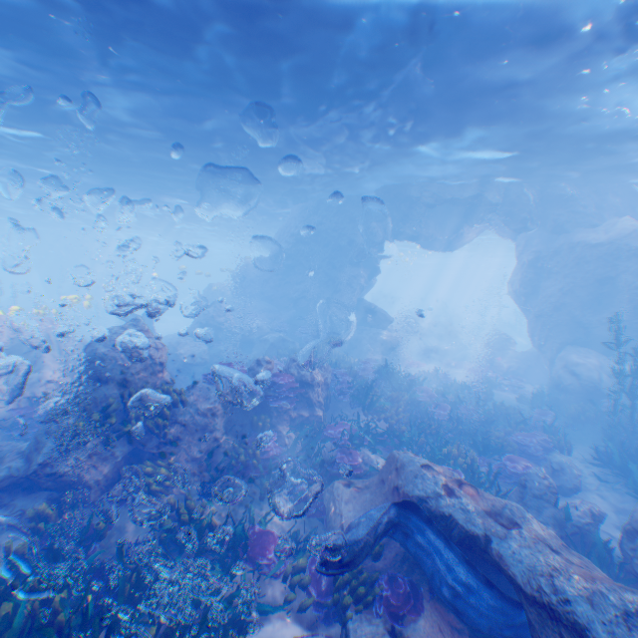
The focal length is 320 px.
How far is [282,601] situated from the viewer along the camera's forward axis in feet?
20.2

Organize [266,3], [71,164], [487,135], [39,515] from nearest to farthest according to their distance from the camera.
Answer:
[39,515]
[266,3]
[487,135]
[71,164]

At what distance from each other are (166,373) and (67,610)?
691 cm

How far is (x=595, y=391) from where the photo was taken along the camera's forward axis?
15773 mm

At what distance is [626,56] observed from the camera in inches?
352

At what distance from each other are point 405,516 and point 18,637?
20.3 feet

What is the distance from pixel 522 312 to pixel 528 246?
490cm

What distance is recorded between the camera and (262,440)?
9445 millimetres

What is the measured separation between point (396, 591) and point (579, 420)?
14347mm

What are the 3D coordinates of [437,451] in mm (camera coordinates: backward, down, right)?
(-10719, 4438, 3969)

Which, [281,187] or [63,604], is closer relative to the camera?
[63,604]

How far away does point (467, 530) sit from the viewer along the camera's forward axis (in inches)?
231

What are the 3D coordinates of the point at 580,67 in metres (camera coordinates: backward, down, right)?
(-9.42, -7.43, 7.73)

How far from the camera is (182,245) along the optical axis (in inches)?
2120

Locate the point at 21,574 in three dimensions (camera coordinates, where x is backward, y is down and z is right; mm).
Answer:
(-5672, 4546, -5291)

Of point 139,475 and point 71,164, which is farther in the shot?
point 71,164

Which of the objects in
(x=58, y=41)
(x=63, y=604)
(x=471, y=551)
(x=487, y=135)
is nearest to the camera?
(x=63, y=604)

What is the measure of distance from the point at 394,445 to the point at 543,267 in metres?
16.2

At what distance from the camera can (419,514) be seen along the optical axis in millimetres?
6156

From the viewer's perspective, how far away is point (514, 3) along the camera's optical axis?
7.46 m

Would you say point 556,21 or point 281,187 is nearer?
point 556,21

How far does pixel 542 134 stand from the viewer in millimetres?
13305

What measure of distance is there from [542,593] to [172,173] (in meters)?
23.2
